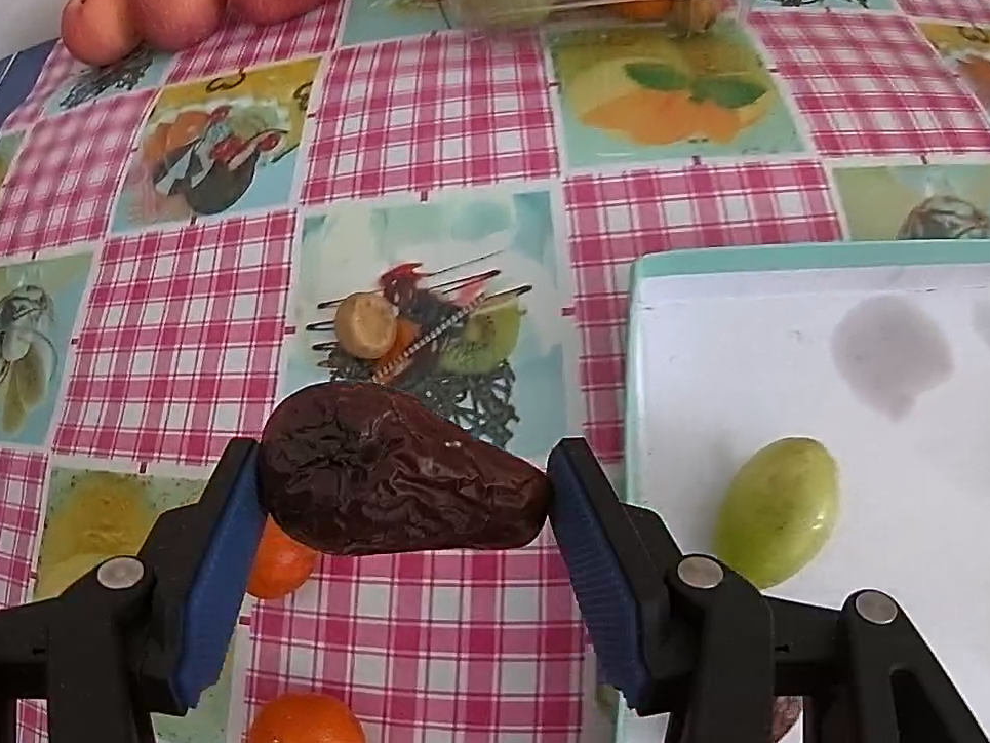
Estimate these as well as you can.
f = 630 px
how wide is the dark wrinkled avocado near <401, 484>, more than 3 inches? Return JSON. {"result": false}
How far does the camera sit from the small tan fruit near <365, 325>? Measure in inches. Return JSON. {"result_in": 9.5}
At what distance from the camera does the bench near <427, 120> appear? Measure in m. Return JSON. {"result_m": 0.302}
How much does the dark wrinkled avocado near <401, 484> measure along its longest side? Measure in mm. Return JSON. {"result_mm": 51}
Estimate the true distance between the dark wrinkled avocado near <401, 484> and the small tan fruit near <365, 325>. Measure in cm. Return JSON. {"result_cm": 13.7}
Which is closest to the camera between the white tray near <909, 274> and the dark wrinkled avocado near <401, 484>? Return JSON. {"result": "dark wrinkled avocado"}
